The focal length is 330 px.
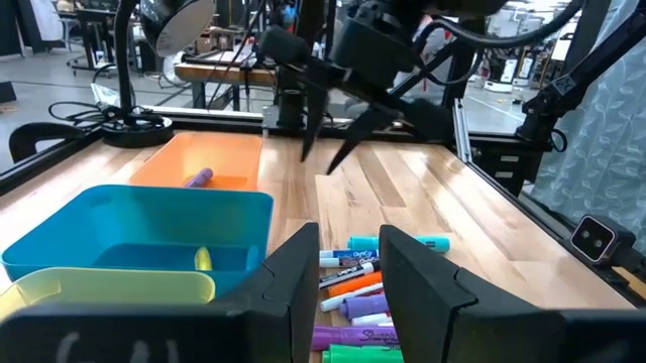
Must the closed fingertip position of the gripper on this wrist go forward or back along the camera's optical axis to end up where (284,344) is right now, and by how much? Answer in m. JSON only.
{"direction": "back", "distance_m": 0.057}

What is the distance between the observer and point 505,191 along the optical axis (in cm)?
58.1

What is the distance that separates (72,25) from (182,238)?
6.33m

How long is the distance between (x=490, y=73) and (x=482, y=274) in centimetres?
443.1

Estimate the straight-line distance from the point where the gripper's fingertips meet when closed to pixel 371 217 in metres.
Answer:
0.35

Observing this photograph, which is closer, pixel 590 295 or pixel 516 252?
pixel 590 295

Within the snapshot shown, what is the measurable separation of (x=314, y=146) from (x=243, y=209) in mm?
389

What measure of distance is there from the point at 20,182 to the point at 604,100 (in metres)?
3.42

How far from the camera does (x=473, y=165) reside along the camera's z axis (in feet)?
2.25

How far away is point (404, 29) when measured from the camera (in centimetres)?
25.7

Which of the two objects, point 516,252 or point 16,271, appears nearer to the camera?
point 16,271

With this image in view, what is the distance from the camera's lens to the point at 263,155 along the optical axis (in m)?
0.64

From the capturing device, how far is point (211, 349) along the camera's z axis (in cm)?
3.6

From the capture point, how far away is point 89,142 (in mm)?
597

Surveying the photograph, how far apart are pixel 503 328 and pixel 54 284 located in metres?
0.27

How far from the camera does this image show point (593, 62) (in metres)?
0.70

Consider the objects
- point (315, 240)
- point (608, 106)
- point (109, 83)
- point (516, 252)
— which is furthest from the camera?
point (608, 106)

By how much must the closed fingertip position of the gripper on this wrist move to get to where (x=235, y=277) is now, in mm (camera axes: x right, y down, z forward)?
(-79, 52, 141)

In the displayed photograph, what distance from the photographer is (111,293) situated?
220mm

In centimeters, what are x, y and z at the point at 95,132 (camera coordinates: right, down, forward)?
(-43.3, -10.0, 61.0)

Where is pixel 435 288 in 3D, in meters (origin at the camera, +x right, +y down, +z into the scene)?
(0.022, 0.021, 0.066)

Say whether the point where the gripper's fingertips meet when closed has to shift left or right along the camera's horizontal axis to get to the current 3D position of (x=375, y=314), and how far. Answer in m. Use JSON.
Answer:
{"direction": "right", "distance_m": 0.034}

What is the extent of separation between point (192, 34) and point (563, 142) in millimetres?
946

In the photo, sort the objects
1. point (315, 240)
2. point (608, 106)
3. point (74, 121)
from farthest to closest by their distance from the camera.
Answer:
1. point (608, 106)
2. point (74, 121)
3. point (315, 240)

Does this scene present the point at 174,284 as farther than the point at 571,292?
No

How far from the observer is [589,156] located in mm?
2706

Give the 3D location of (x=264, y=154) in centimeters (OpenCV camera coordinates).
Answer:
(-11.9, -6.1, 64.3)
